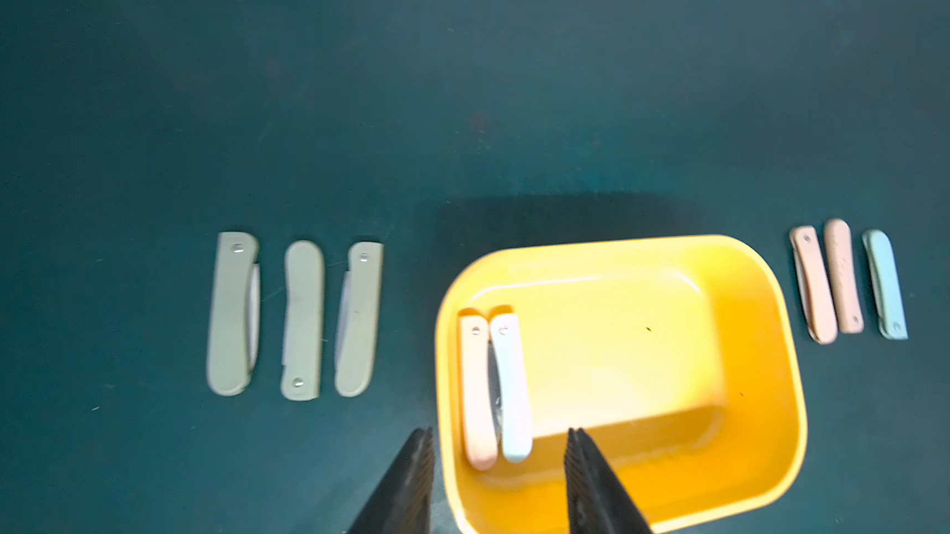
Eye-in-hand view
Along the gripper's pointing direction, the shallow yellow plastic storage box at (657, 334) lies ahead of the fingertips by 174 mm.
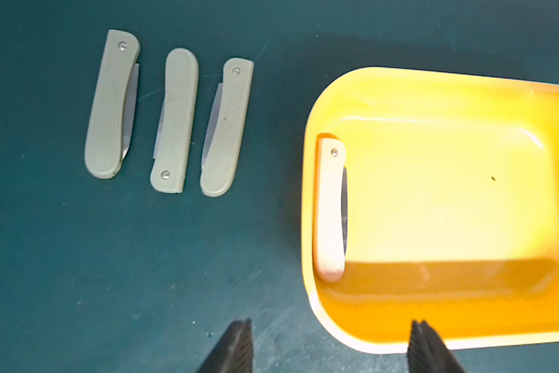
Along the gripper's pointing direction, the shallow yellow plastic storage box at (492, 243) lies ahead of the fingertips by 169 mm.
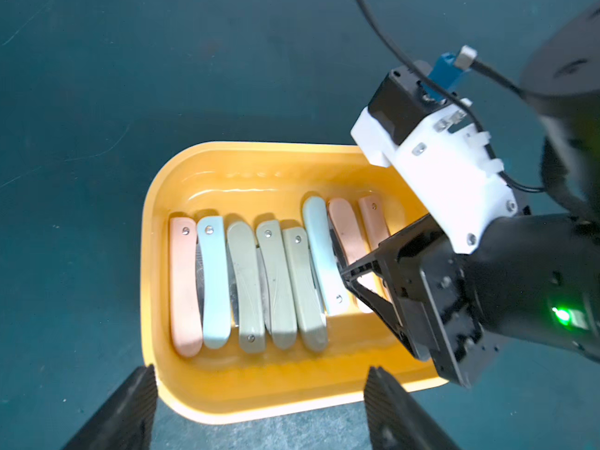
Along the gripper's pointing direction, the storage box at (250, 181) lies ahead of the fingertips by 179 mm.
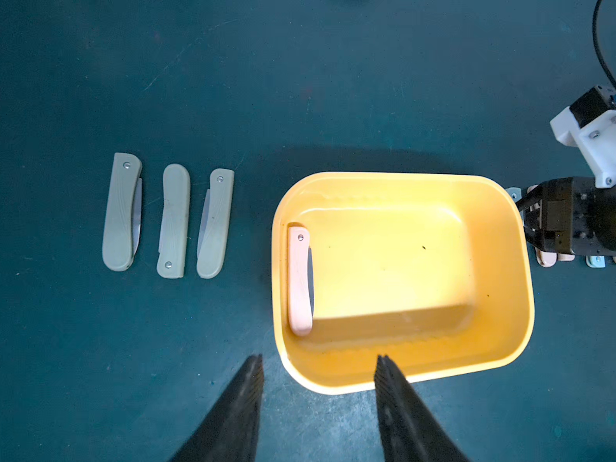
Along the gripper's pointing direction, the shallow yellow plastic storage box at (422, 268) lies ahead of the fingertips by 175 mm.
